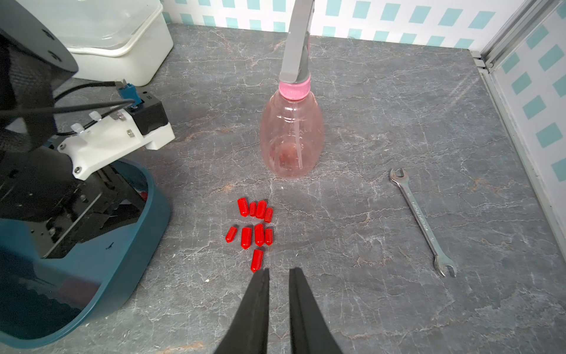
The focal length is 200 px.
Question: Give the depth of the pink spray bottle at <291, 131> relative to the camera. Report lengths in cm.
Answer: Roughly 22.2 centimeters.

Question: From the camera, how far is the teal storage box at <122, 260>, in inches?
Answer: Roughly 7.4 inches.

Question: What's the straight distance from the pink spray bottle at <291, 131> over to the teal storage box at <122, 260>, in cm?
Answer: Roughly 20.5 centimeters.

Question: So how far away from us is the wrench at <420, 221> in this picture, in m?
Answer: Roughly 0.260 meters.

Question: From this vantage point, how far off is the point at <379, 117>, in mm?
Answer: Roughly 346 millimeters.

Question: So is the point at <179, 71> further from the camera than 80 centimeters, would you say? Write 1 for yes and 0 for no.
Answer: 0

